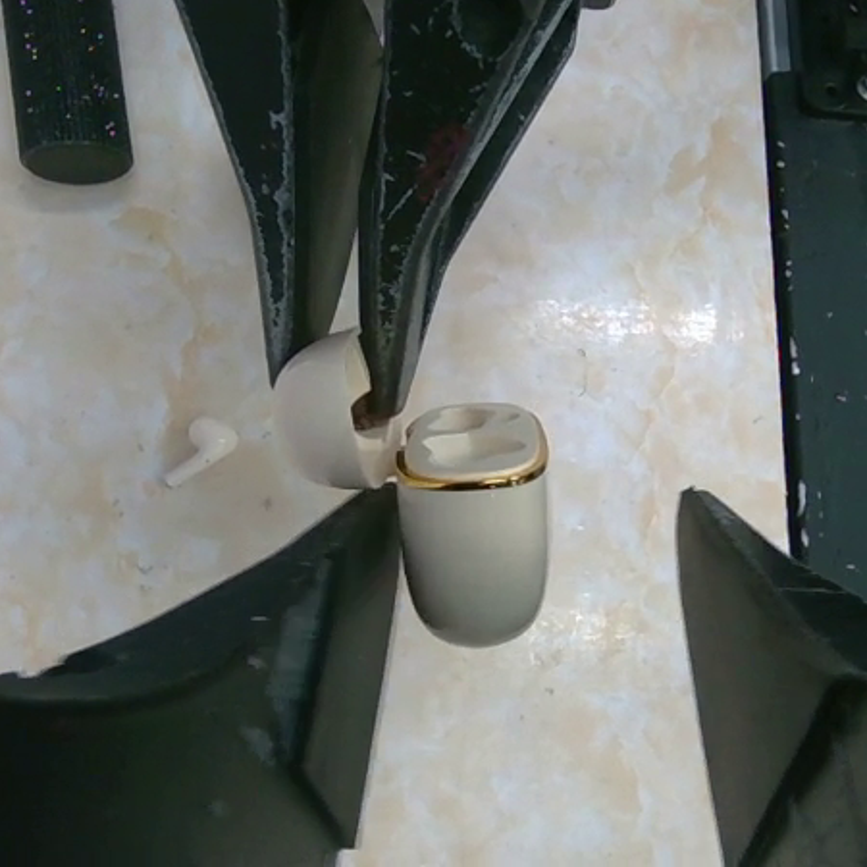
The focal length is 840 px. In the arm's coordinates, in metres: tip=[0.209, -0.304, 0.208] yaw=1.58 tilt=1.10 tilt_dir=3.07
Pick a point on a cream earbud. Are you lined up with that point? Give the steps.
Cream earbud: at (210, 434)
Where the gripper would land if lowered straight down: (533, 512)
Offset right in the image ≈ -0.098 m
Offset up in the image ≈ 0.046 m
Image right, in the arm's axes = (cos(yaw), sin(yaw)) = (cos(1.58), sin(1.58)) = (-0.009, 1.000)
Image up, in the arm's axes = (-sin(yaw), cos(yaw)) = (-1.000, -0.009)
Move = offset right · image right + offset up · image up = -0.098 · (-0.009, 1.000) + 0.046 · (-1.000, -0.009) = (-0.045, -0.098) m
New position = tip + move = (0.209, -0.304) + (-0.045, -0.098) = (0.164, -0.402) m
Distance to move = √((-0.045)² + (-0.098)²) = 0.108 m
Lined up (within 0.02 m)? 0.108 ≥ 0.02, so no
